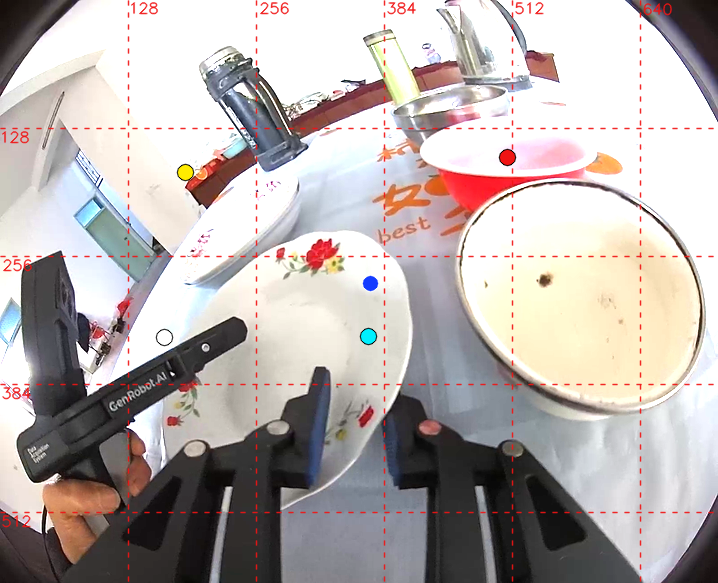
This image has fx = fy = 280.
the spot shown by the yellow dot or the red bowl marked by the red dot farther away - the spot shown by the yellow dot
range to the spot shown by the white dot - 28 centimeters
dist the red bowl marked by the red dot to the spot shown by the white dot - 40 centimeters
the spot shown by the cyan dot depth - 14 centimeters
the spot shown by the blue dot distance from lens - 15 centimeters
